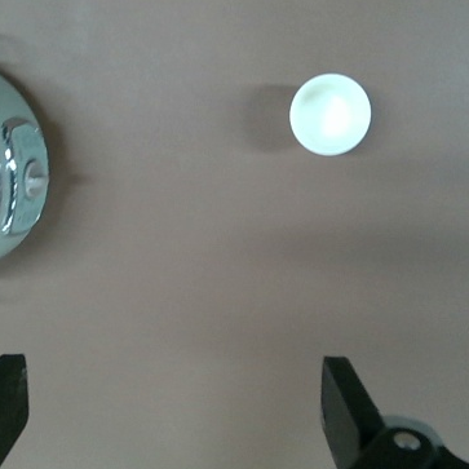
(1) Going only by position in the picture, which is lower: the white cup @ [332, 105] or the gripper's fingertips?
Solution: the gripper's fingertips
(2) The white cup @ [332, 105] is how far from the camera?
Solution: 49.4 centimeters
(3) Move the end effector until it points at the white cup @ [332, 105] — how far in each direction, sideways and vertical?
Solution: 13.5 centimeters to the right, then 12.1 centimeters up
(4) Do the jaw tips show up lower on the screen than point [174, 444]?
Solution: no
